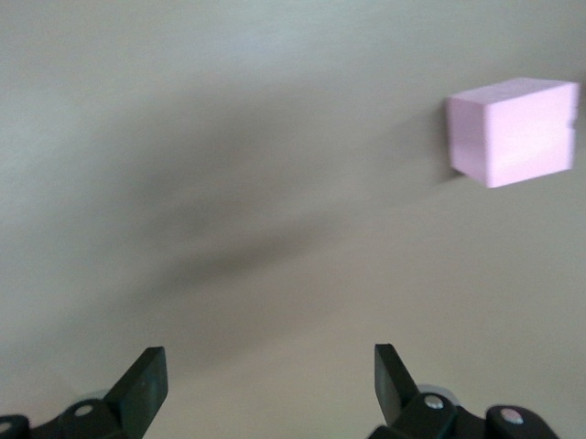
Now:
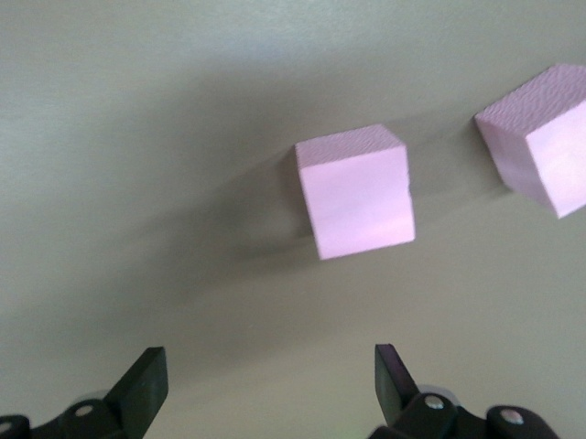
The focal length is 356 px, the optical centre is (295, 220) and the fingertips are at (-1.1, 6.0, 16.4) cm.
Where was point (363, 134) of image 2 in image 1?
[516, 83]
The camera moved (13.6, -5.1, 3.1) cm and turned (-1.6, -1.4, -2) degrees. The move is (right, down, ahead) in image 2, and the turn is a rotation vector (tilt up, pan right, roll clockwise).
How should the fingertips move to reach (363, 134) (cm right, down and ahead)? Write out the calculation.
Same point in image 1: (516, 83)
Lens distortion: small
Corrected for the turn = (516, 83) rotated by (1.6, 1.4, 2) degrees = (536, 77)
Parallax in x = 536 − 363 = 173 px
Pixels from centre = 536 − 295 = 241 px
Depth = (focal length × move right − pixels from centre × move ahead) / parallax = (356 × 13.6 − 241 × 3.1) / 173 = (4841.6 − 747.1) / 173 = 4094.5 / 173 = 23.7 cm
Right of the camera = (x − centre x) × depth / focal length = (363 − 295) × 23.7 / 356 = 4.5 cm
Down from the camera = (y − centre y) × depth / focal length = (134 − 220) × 23.7 / 356 = -5.7 cm
From the fingertips = (right, down, depth) − fingertips = (4.5, -5.7, 23.7) − (-1.1, 6.0, 16.4) = (5.6, -11.7, 7.3) cm
Between the fingers? no
